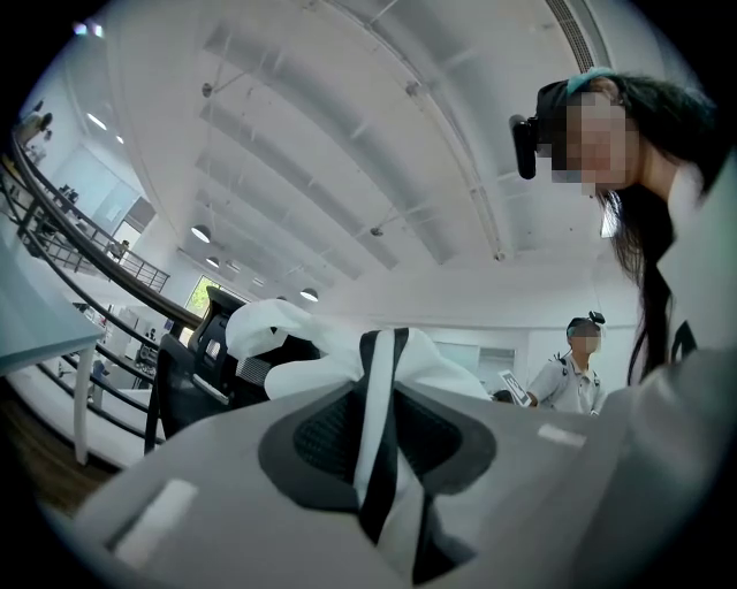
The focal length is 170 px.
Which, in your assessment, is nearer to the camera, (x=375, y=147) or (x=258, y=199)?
(x=375, y=147)

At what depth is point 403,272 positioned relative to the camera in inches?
162.80

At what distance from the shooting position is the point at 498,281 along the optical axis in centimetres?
257.9

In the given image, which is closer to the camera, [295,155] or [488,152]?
[488,152]

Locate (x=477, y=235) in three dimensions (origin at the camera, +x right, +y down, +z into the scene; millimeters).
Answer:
(1775, -1026, 2627)

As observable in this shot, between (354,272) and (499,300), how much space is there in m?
3.816

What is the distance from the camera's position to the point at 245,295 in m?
5.827

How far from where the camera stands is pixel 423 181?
221.4 cm

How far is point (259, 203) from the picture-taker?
3.488m

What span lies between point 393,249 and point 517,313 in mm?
2771

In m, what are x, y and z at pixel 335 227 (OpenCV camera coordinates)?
(-0.864, -1.568, 3.797)

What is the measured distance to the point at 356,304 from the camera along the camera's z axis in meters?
4.791

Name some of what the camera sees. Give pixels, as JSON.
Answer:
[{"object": "black chair", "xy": [185, 361]}]

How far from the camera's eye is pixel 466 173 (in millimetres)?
1701

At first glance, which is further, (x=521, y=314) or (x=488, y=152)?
(x=521, y=314)

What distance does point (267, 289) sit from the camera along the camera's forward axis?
624.4 cm

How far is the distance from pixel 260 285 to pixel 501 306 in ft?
24.287

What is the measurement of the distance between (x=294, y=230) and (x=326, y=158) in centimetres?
221.2
